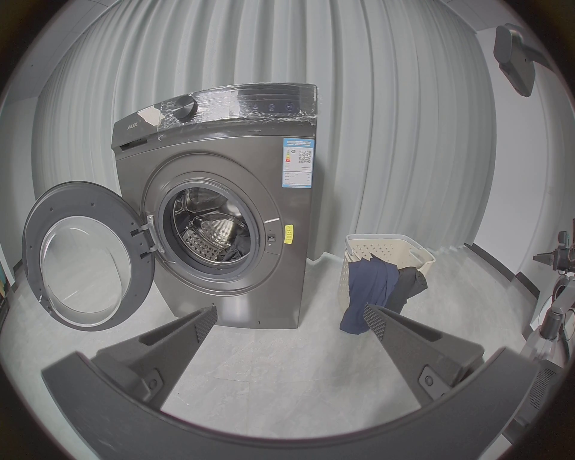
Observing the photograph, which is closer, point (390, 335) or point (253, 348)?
point (390, 335)

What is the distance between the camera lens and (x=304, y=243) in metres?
0.41

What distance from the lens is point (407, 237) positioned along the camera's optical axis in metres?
0.68

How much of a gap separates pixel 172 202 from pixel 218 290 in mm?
328

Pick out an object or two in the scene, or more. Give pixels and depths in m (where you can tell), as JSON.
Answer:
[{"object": "blue garment", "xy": [369, 290], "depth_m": 0.469}, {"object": "dark grey garment", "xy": [410, 284], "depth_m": 0.475}, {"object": "cream laundry basket", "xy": [414, 245], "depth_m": 0.636}, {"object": "grey washing machine", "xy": [240, 209]}, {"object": "drum", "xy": [207, 225], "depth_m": 0.726}]

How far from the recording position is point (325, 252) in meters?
1.14

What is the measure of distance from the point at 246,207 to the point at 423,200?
1.25 metres

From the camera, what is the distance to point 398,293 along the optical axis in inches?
19.16

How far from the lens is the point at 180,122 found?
0.27 m

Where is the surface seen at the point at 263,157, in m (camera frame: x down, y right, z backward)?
(-0.157, -0.053, -0.318)

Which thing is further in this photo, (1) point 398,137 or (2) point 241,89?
(1) point 398,137

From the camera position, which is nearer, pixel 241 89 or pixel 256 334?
pixel 241 89

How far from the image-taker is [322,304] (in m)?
0.74

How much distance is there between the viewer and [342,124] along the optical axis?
78.1 cm

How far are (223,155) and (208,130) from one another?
68mm

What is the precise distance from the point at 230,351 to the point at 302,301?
0.42m

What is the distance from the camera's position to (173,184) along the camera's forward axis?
34.3 cm

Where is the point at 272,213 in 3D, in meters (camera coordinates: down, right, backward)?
(-0.040, -0.036, -0.384)
